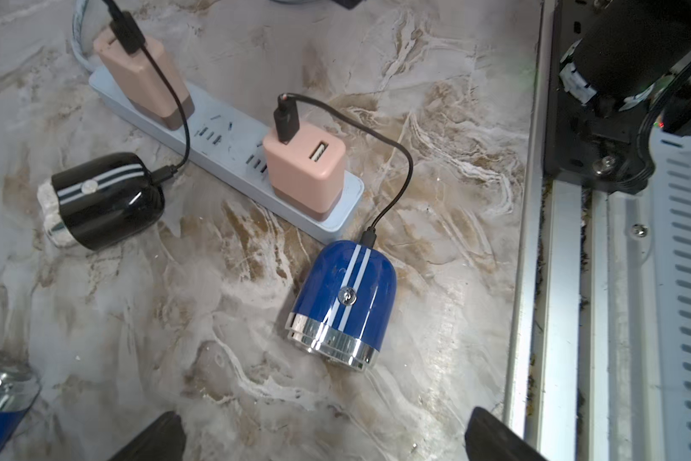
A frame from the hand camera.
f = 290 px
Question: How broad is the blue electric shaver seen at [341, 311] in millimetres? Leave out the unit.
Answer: 52

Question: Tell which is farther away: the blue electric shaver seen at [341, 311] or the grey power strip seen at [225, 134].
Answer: grey power strip

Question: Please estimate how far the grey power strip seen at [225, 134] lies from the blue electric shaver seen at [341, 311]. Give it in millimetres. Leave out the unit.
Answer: 145

